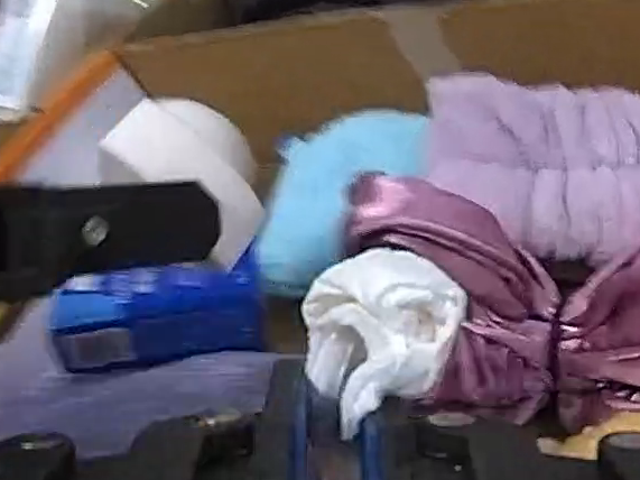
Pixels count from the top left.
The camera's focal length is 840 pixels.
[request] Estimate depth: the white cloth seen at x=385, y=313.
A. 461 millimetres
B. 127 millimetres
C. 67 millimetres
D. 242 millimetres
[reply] B
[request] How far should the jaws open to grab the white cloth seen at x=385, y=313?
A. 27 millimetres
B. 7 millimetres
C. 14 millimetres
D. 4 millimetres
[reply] A
